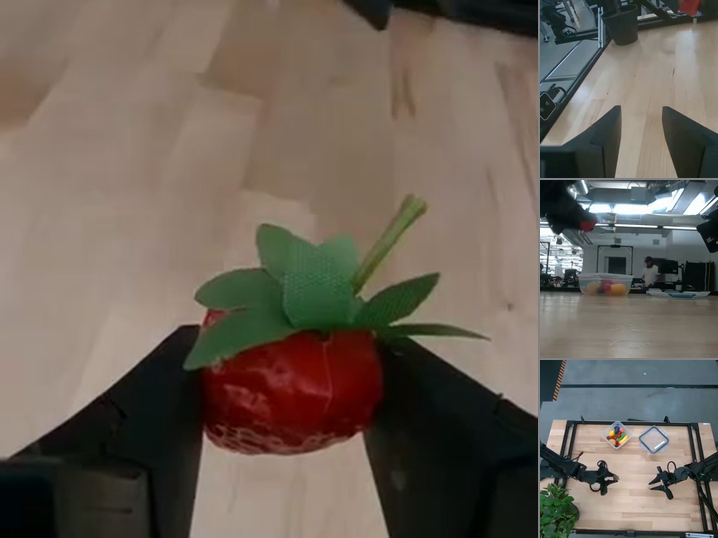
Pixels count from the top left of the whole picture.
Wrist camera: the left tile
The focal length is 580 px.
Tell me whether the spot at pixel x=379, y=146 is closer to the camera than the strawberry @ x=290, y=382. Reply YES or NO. NO
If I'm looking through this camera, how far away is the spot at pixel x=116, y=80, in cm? 39.2
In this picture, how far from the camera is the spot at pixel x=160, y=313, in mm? 274
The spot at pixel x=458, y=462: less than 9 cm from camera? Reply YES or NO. YES
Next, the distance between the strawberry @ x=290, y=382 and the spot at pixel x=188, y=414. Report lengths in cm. 1.5
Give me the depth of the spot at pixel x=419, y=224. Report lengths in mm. 353
